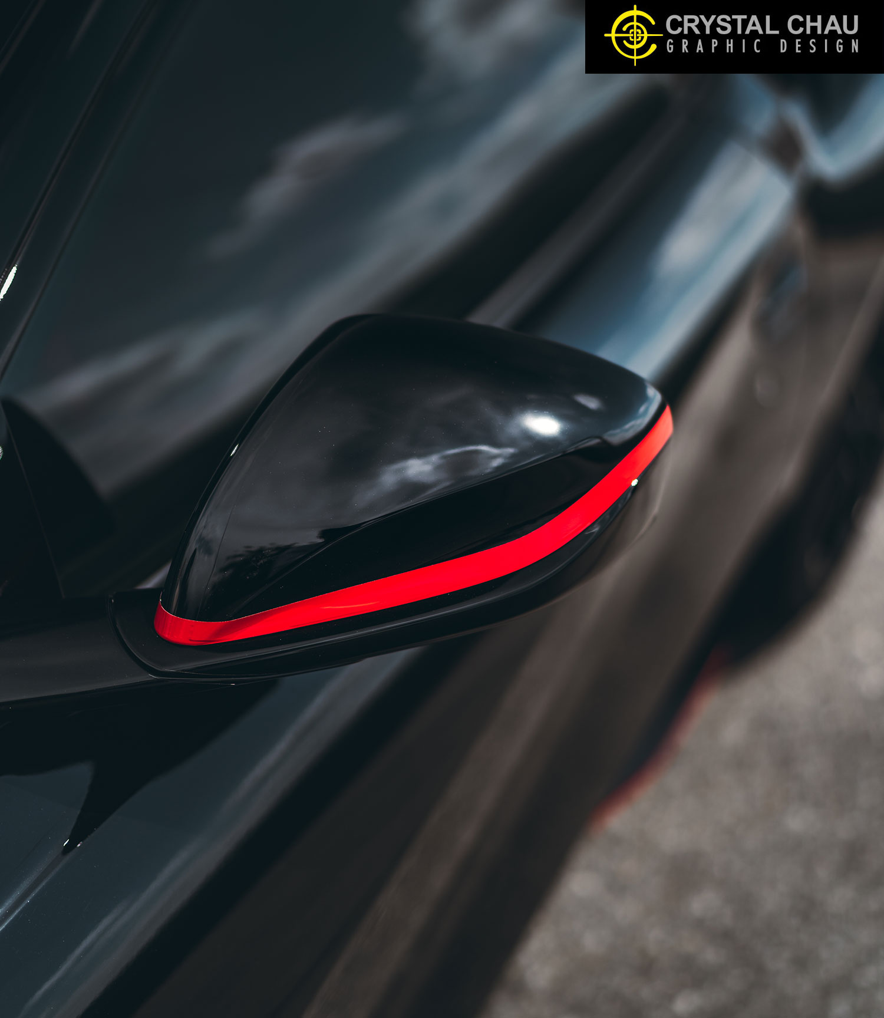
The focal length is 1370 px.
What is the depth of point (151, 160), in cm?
63.5
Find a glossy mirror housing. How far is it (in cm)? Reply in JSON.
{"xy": [403, 498], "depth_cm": 52.7}
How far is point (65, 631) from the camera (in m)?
0.567
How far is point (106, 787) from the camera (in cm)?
55.3
